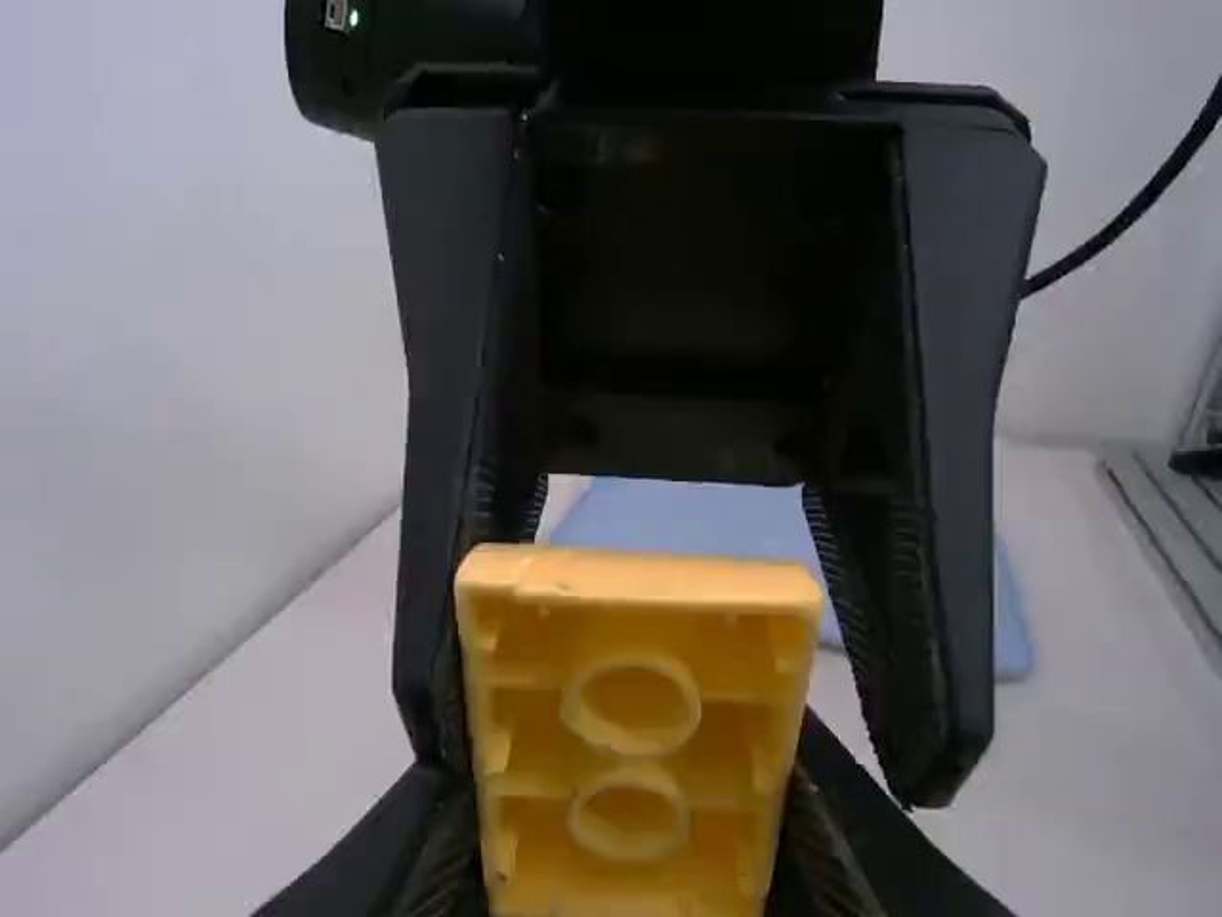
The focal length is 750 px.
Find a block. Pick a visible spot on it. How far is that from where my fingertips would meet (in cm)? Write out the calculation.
Where the fingertips would meet: pixel (631, 736), depth ≈ 9.5 cm
Block: pixel (634, 734), depth ≈ 7.1 cm
Ahead = object depth - fingertip depth = 7.1 - 9.5 = -2.4 cm
Right of the fingertips ≈ 0.0 cm
Down from the fingertips ≈ -0.9 cm
Distance = √(ahead² + right² + down²) = √((-2.4)² + 0.0² + (-0.9)²) = 2.6 cm
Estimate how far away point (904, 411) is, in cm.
7.9
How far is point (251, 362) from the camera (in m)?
0.540
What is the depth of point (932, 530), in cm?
7.1
